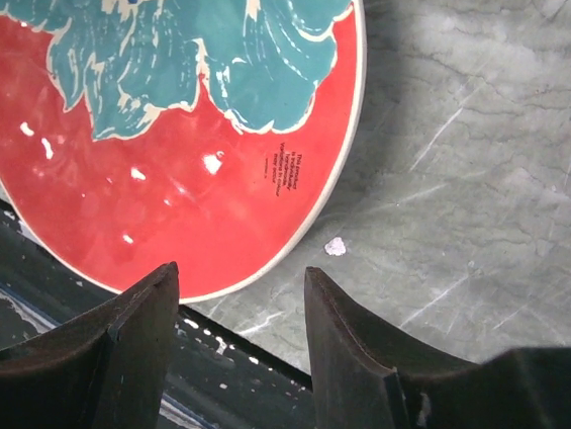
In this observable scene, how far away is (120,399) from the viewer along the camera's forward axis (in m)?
0.084

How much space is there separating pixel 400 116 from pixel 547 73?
5.4 cm

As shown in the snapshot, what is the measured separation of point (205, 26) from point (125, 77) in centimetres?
5.1

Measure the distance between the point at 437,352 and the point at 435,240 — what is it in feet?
0.405

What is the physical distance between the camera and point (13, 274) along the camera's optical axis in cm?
30.8

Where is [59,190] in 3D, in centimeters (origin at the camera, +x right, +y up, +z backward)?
(-12.5, 1.3, -23.3)

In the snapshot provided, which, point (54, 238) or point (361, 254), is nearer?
point (361, 254)

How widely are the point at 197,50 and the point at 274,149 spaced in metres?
0.059

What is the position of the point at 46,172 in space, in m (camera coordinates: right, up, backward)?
(-0.133, 0.023, -0.235)

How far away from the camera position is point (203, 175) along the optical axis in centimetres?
20.4

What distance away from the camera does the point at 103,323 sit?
9.0 cm

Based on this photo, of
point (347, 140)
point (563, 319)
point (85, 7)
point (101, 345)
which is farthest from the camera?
point (85, 7)

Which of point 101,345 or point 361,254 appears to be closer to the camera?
point 101,345

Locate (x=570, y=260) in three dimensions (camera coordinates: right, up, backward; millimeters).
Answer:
(112, -18, -178)

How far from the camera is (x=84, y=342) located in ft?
0.255

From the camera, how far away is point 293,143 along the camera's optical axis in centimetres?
17.8

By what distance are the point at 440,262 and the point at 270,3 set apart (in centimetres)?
13.0

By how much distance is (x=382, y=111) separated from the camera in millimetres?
192

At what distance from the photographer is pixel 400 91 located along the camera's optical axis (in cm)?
18.8

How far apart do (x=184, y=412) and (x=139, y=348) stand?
19.9 centimetres

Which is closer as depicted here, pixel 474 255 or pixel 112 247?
pixel 474 255

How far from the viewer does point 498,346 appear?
7.68 inches

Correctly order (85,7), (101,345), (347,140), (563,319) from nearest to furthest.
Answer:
(101,345), (347,140), (563,319), (85,7)
